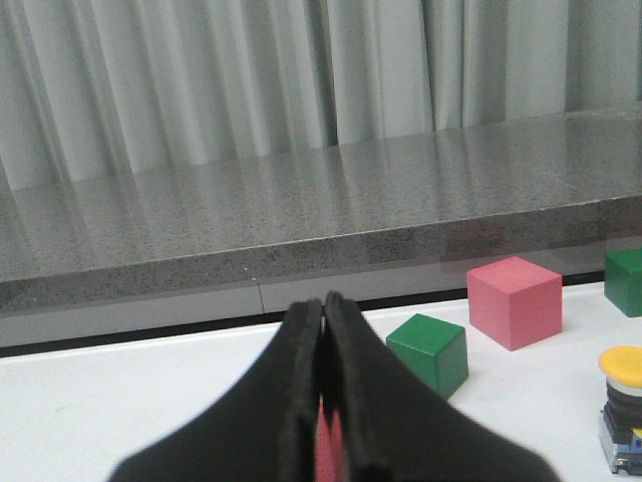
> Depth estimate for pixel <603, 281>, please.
roughly 55.7 cm
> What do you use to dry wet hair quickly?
A hair dryer
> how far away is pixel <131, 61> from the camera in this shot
roughly 112.6 cm
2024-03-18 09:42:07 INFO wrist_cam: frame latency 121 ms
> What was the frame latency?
121 ms
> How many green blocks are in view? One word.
Two
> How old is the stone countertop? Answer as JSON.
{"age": null, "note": "can't tell from the photo"}
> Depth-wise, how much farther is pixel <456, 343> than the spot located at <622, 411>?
roughly 9.9 cm
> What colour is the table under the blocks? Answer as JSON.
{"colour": "white"}
